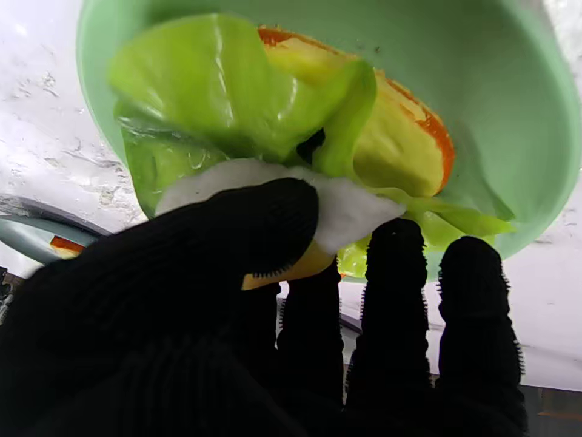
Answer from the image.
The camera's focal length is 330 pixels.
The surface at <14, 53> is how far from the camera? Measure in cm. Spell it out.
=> Sixteen centimetres
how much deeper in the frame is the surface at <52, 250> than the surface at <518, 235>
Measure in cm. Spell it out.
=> Twenty-nine centimetres
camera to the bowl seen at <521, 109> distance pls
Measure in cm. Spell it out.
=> Nine centimetres
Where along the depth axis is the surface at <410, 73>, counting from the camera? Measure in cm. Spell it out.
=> Ten centimetres
